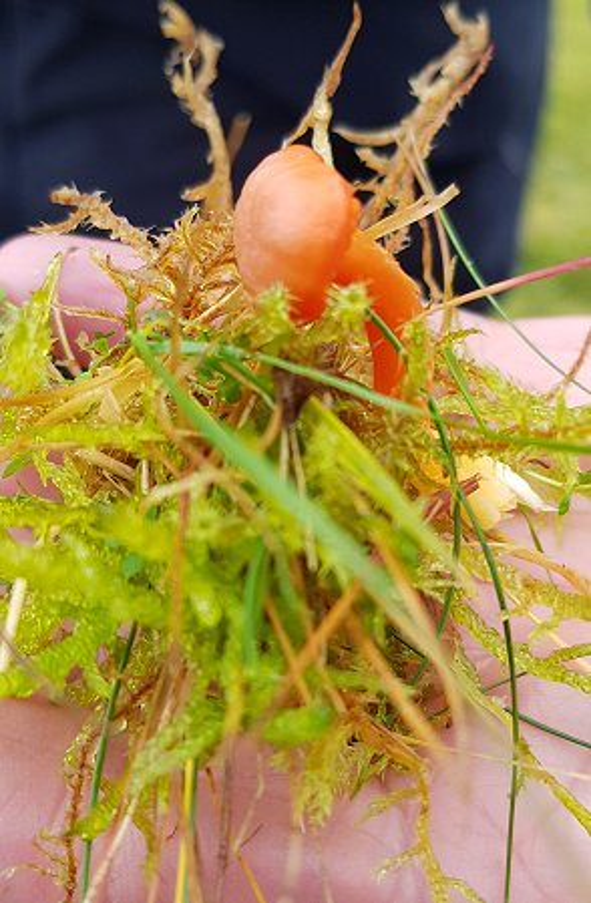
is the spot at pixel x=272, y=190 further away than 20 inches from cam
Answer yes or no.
No
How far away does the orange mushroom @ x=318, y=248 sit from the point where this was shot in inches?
Approx. 8.6 inches
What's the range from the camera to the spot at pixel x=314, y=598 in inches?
Approx. 8.8 inches
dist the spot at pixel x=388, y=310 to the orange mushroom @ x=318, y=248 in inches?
Approx. 1.0 inches
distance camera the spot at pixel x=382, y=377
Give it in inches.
Approx. 9.5 inches
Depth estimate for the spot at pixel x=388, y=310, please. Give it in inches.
Approx. 9.5 inches
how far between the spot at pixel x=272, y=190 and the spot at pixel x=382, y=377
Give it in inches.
Approx. 1.3 inches
